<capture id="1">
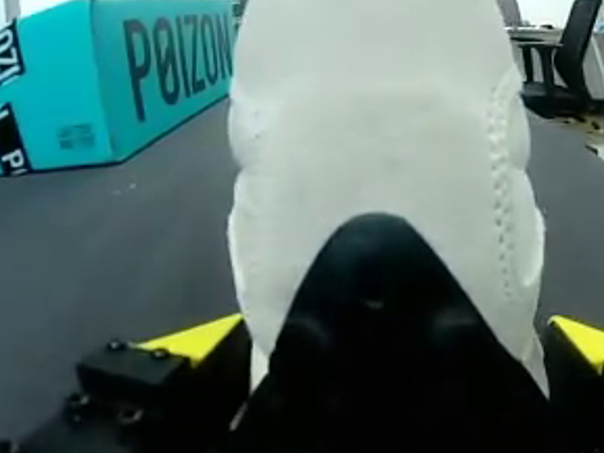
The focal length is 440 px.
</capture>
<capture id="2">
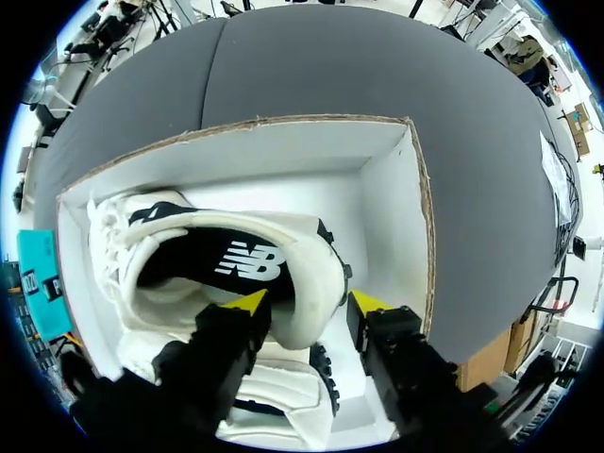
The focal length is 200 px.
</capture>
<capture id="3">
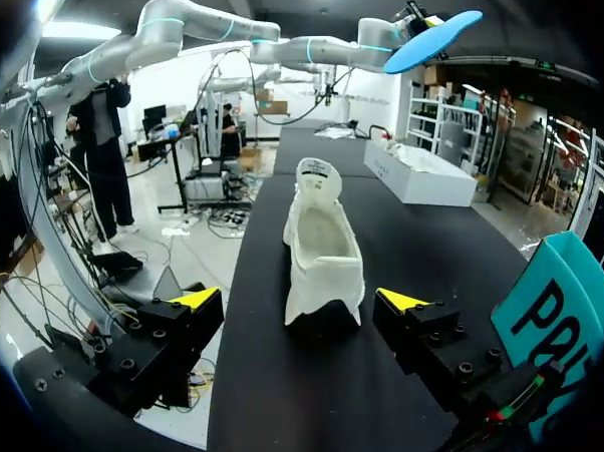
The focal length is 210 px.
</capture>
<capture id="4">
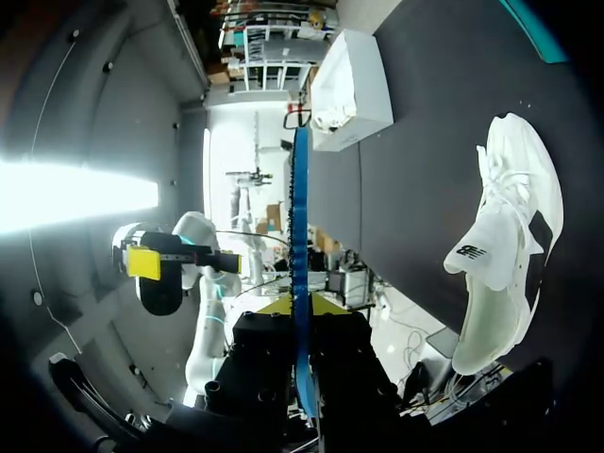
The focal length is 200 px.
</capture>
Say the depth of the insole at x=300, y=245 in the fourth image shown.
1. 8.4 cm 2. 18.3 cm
1
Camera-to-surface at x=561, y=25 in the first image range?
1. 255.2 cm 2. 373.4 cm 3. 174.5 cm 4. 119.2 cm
1
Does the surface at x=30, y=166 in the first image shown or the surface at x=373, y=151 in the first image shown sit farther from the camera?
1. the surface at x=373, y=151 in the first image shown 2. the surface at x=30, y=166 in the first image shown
2
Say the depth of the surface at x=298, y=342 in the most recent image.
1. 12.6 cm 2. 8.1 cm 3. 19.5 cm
2
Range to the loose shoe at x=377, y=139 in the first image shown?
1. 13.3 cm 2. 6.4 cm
2
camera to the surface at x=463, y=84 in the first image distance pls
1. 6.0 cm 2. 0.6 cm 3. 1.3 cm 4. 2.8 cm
1
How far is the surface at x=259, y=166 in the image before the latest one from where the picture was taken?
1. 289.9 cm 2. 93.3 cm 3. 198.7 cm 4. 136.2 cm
1
